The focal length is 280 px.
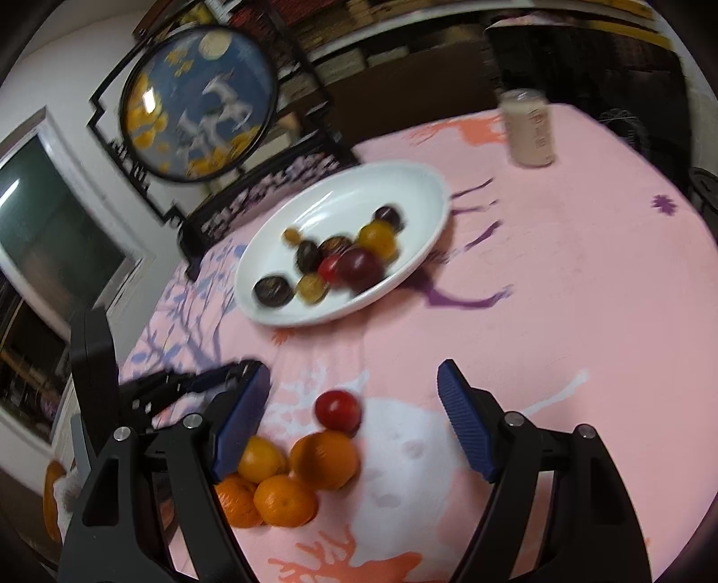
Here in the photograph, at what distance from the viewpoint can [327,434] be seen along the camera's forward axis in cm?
14.7

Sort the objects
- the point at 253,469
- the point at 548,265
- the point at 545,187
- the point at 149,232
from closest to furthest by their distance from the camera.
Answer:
the point at 253,469 → the point at 548,265 → the point at 545,187 → the point at 149,232

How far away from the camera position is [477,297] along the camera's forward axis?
19.5 centimetres

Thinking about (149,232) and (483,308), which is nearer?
(483,308)

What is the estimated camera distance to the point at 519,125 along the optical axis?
23.1 cm

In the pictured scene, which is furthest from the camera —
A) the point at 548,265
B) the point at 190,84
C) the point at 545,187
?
the point at 190,84

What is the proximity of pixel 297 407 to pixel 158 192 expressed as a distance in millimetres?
1452

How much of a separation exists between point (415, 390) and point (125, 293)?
1.422 meters

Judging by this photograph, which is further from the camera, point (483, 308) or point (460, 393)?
point (483, 308)

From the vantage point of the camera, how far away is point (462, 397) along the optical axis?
0.281ft

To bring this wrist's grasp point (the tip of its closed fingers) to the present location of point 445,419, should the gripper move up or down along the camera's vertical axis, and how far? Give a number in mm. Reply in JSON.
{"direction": "down", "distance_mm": 41}

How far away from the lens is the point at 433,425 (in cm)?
15.2

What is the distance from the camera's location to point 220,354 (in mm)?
284

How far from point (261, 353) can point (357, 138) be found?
1.075 meters

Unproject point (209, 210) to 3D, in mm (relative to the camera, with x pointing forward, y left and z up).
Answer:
(467, 282, 160)

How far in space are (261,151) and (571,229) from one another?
4.239 feet

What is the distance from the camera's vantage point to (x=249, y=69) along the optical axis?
31.5cm

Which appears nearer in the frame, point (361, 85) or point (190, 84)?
point (190, 84)

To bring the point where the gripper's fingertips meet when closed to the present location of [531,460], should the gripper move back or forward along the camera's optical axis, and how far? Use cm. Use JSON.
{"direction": "back", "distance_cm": 7.9}

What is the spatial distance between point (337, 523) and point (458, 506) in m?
0.075

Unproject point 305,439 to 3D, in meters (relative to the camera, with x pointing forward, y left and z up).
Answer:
(0.144, 0.029, -0.086)

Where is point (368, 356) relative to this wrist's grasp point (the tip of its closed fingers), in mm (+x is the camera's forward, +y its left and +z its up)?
(76, -9, -12)

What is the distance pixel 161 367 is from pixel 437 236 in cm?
41.4

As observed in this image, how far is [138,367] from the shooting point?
1.224 ft

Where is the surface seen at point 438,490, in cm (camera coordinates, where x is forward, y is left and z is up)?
(12.3, -4.7, -11.3)

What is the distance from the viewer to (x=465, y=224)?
24.8cm

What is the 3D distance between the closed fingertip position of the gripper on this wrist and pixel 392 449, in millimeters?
69
